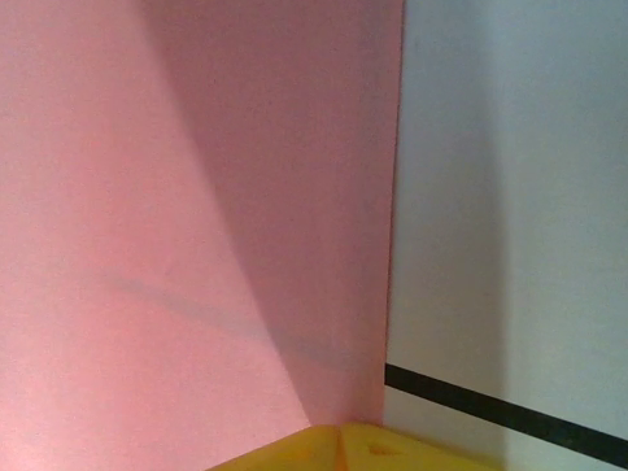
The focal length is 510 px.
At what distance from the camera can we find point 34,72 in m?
0.14

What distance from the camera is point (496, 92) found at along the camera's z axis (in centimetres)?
6.6

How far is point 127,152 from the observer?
0.384 feet

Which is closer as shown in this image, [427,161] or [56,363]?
[427,161]

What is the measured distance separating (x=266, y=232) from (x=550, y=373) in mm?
52

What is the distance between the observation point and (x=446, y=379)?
0.251 ft

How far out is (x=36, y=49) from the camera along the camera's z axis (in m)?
0.14

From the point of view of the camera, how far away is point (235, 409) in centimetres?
10.9

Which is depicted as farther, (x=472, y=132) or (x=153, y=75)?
(x=153, y=75)

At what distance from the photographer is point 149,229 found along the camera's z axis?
0.382ft

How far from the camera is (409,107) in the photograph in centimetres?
7.4

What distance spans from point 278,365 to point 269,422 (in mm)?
14

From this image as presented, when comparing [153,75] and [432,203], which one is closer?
[432,203]

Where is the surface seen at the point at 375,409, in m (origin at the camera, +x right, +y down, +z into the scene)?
(0.011, 0.030, 0.086)

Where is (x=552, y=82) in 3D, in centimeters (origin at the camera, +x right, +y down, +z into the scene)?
(2.9, -1.8, 6.2)

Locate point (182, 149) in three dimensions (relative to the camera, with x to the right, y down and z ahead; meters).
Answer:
(-0.026, -0.017, 0.105)

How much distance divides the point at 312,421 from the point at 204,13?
0.255 feet

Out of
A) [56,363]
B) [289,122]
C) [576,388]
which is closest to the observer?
[576,388]

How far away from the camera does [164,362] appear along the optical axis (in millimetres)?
122

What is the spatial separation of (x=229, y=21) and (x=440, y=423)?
0.251 ft

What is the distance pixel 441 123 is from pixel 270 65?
0.107 ft

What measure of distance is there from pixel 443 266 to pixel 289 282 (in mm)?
30

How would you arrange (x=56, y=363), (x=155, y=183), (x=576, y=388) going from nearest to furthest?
1. (x=576, y=388)
2. (x=155, y=183)
3. (x=56, y=363)
